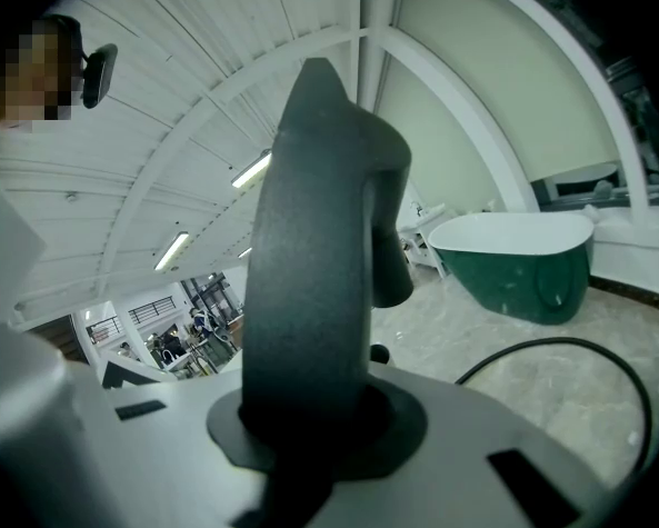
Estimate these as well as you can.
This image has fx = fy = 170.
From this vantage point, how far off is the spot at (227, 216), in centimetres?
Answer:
About 316.5 cm.
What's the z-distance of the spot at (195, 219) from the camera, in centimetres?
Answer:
About 251.5 cm.
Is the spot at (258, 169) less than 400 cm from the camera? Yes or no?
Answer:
Yes.
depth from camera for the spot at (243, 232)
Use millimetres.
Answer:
About 4422 mm.
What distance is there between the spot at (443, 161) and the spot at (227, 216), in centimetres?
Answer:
About 383.2 cm.
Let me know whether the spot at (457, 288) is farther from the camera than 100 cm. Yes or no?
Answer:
Yes.
